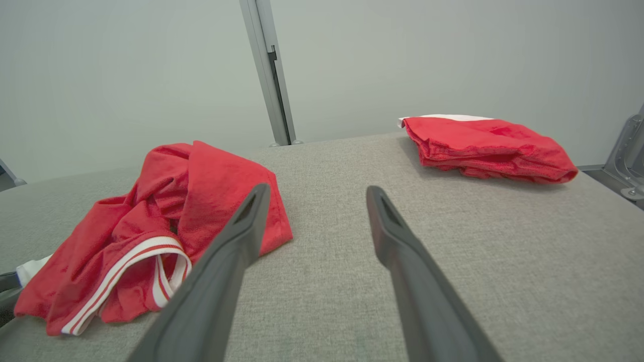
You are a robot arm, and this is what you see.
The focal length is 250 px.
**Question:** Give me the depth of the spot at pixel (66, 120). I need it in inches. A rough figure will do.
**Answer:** About 28 in.

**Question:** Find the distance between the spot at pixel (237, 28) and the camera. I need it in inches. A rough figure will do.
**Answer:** About 23 in.

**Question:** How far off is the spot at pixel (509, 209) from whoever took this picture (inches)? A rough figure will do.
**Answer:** About 9 in.

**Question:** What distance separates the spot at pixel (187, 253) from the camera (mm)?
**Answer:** About 197 mm.

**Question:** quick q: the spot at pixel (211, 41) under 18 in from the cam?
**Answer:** No.

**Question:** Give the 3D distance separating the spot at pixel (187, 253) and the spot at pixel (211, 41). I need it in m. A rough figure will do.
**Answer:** About 0.57 m.

